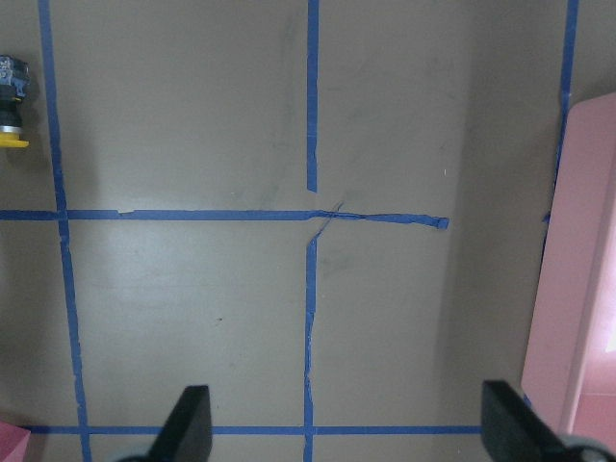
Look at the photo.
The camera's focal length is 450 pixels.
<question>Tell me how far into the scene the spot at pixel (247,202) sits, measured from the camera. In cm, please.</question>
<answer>Approx. 43.1 cm.</answer>
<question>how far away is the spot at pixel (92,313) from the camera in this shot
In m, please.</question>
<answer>Approx. 0.451 m.</answer>
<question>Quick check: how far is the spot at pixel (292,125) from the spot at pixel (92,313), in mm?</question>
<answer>Approx. 274 mm.</answer>
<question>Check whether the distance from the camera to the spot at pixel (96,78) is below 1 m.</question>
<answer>Yep.</answer>
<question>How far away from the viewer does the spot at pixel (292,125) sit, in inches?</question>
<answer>Approx. 16.4 in.</answer>
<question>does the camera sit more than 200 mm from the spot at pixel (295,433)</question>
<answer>Yep.</answer>
